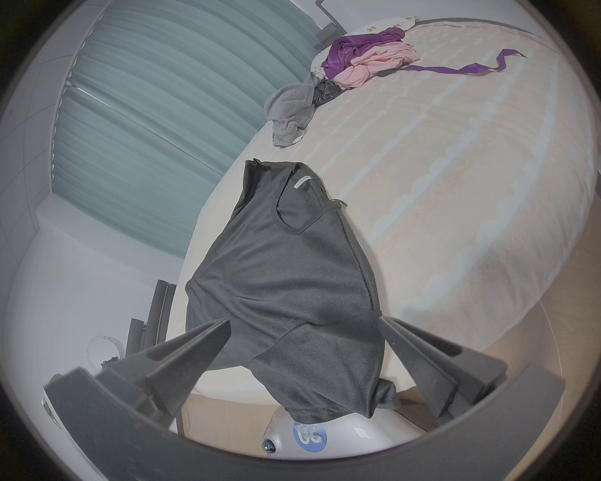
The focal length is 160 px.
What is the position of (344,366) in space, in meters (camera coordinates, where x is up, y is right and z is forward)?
(-0.102, 0.036, 0.108)

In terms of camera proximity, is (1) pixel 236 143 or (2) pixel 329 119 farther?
(1) pixel 236 143

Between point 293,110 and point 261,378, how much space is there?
1.930 feet

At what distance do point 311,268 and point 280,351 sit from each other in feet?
0.326

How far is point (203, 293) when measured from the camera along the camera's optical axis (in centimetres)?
40.5

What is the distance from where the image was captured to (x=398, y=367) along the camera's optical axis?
91 millimetres

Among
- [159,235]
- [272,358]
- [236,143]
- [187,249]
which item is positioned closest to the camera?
[272,358]

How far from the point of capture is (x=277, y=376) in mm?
145

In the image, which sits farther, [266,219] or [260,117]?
[260,117]

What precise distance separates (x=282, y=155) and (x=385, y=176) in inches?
13.36

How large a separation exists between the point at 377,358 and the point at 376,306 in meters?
0.040

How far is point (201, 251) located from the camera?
65.6 cm

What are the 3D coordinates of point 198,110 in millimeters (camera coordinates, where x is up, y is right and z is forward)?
(1179, -920, 1067)

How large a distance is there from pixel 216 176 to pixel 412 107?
1847 millimetres

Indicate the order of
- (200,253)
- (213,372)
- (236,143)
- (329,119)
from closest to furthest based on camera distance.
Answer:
(213,372) → (329,119) → (200,253) → (236,143)

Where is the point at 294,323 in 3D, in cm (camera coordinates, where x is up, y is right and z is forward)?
(-9.0, -0.6, 16.4)

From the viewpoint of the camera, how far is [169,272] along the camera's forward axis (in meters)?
2.003

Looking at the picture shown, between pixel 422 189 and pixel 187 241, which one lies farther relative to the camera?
pixel 187 241

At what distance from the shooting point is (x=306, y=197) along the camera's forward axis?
0.807 feet

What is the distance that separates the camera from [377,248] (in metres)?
0.145

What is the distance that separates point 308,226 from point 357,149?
0.142m

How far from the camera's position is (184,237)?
2.056 meters

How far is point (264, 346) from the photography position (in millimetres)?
179
